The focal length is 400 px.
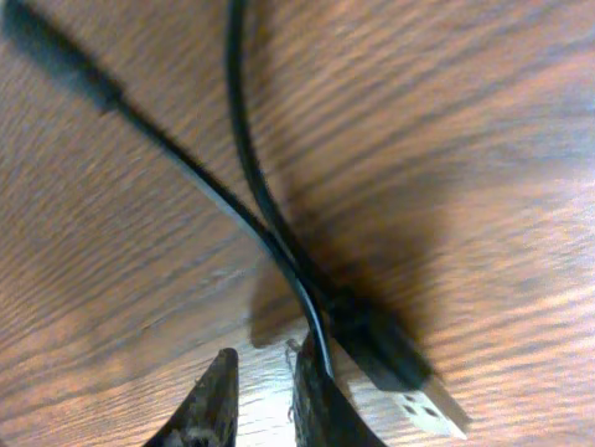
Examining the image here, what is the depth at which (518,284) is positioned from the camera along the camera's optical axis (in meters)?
0.072

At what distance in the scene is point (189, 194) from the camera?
0.091 metres

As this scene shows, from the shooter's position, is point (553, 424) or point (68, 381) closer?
point (553, 424)

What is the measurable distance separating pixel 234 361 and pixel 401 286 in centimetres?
3.8

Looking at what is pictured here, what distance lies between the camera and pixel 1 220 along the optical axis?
0.119m

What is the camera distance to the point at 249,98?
78mm

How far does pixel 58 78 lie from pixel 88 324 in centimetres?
7.3

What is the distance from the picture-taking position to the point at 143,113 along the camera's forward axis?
8.7 cm

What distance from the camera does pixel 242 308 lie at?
0.316ft

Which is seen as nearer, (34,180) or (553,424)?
(553,424)

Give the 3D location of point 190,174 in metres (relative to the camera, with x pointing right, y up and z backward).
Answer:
(-0.023, 0.010, -0.085)

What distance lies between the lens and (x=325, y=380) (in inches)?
2.99

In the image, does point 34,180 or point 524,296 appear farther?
point 34,180

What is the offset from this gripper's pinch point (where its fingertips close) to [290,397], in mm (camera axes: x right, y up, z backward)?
(5, -9, -6)

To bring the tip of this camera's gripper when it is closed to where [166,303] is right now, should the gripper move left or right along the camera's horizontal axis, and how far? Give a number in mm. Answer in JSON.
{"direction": "left", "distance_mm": 28}

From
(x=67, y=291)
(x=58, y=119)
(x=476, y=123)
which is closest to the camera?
(x=476, y=123)

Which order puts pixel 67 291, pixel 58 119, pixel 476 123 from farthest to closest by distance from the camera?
pixel 67 291, pixel 58 119, pixel 476 123

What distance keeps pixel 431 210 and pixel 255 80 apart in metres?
0.040

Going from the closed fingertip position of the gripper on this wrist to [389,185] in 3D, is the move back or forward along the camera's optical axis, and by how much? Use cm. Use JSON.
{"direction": "back", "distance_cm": 2.1}

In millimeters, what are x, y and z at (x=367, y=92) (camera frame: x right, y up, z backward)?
(12, 22, -70)

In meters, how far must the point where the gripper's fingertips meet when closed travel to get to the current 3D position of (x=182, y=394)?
0.038

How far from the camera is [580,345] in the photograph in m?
0.072

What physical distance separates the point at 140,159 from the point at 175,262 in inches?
1.04

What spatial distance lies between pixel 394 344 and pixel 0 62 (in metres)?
0.117

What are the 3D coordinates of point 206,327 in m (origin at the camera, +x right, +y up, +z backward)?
(-0.024, -0.027, -0.103)

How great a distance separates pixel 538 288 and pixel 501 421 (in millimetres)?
30

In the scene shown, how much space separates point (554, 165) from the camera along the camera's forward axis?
6.4cm
